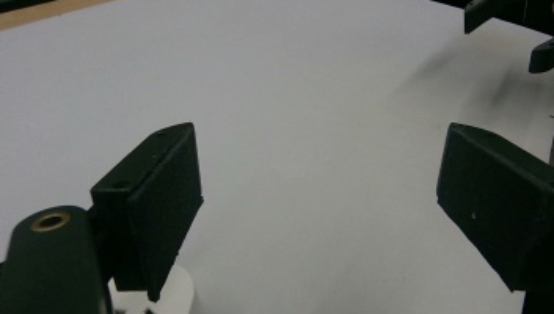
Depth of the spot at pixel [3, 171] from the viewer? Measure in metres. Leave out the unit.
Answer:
0.240
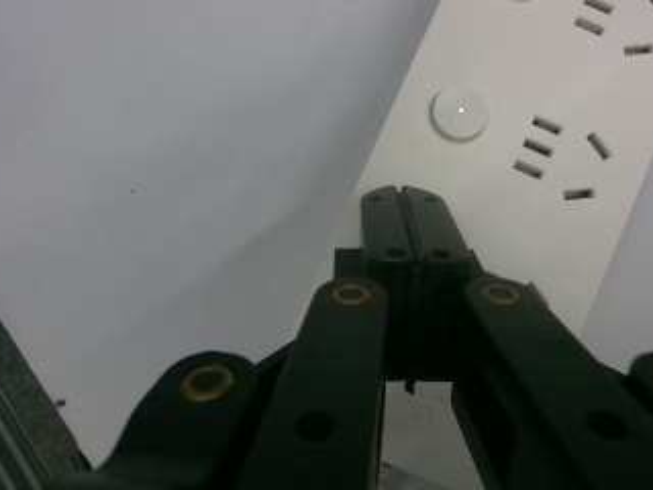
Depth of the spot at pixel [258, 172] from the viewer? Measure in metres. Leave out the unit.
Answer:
0.149
